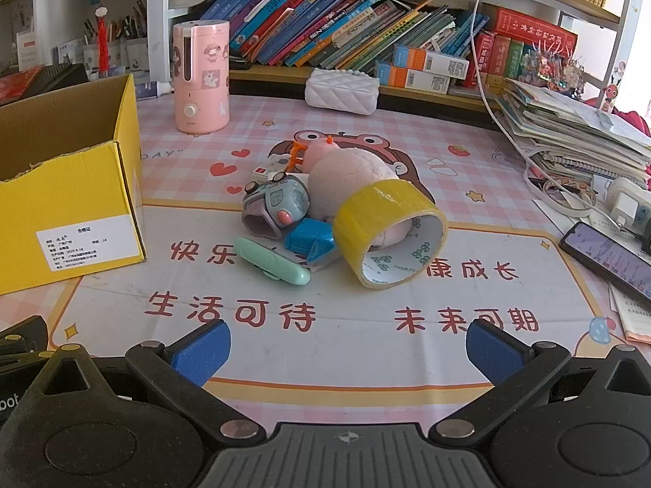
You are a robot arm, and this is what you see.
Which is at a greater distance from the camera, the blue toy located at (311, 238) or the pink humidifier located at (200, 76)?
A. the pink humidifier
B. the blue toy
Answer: A
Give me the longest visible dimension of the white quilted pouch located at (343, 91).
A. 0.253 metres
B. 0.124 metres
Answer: B
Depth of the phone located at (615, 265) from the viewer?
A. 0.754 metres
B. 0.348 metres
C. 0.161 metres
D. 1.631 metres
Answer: B
